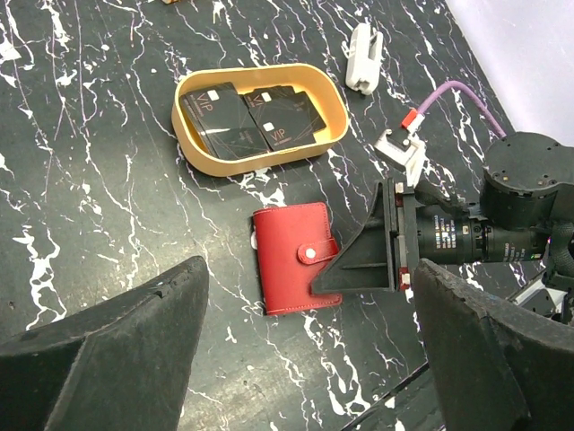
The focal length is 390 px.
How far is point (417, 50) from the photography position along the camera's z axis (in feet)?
2.003

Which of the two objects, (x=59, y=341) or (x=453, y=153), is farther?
(x=453, y=153)

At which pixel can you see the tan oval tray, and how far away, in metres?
(257,162), 0.395 metres

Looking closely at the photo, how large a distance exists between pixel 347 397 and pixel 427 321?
299mm

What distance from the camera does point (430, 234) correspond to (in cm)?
32.8

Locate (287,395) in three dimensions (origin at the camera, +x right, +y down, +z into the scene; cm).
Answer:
(0.1, 17.0, 36.5)

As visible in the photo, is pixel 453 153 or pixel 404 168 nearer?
pixel 404 168

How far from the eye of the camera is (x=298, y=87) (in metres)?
0.476

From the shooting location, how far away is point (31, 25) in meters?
0.382

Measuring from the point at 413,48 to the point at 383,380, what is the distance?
0.499 metres

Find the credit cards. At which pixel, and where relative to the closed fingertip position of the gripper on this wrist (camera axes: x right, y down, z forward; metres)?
[248, 119], offset (-0.048, -0.120, 0.266)

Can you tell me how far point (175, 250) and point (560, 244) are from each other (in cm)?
32.6

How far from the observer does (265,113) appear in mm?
444

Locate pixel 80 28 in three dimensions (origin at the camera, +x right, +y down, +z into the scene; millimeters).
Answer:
(-205, -186, 400)

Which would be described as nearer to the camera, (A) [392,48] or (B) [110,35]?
(B) [110,35]

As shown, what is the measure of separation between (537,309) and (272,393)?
0.392m

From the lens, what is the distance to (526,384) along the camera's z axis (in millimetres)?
67

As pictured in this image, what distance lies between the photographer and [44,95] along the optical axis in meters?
0.366

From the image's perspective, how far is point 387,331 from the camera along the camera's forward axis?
1.408 ft
